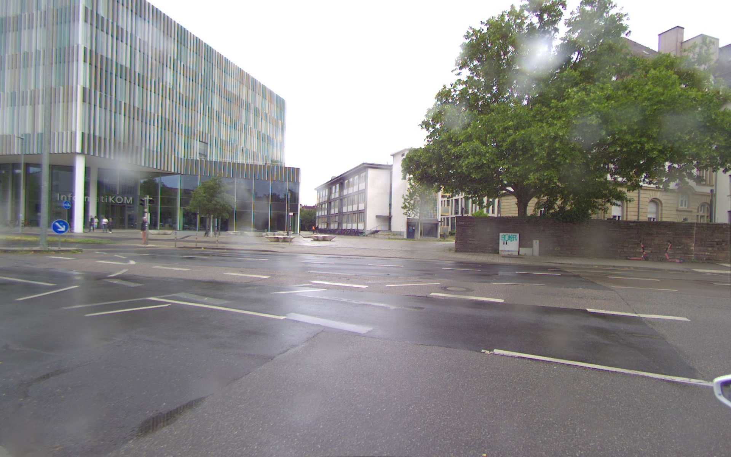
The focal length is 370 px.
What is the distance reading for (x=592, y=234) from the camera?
23336mm

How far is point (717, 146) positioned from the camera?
1805 centimetres

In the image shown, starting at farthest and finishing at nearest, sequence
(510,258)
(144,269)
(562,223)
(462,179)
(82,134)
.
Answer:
(82,134)
(462,179)
(562,223)
(510,258)
(144,269)

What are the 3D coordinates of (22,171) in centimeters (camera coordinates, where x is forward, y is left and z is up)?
(4762, 4397, 728)

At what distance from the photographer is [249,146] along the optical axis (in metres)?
69.8

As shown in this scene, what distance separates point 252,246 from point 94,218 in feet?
102

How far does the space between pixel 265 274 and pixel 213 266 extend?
2425 millimetres

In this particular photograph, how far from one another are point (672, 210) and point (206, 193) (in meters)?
46.2

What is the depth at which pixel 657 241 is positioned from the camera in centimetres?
2254

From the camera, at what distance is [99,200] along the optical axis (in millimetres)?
51216

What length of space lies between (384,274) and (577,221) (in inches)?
724

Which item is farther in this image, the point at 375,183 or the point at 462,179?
the point at 375,183

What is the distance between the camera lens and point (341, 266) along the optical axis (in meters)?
11.3

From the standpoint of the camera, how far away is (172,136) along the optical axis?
170 ft

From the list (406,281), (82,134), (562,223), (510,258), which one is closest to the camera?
(406,281)

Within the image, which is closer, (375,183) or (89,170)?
(89,170)

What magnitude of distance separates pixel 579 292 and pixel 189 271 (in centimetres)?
911

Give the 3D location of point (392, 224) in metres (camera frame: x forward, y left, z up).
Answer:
(58.84, -3.83, 0.96)

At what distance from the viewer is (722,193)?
126 feet

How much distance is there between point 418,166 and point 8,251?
79.7 feet

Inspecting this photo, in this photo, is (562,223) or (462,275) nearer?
(462,275)

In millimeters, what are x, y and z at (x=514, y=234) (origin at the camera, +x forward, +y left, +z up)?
(23807, -9275, -220)

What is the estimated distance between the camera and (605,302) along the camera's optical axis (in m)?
7.15
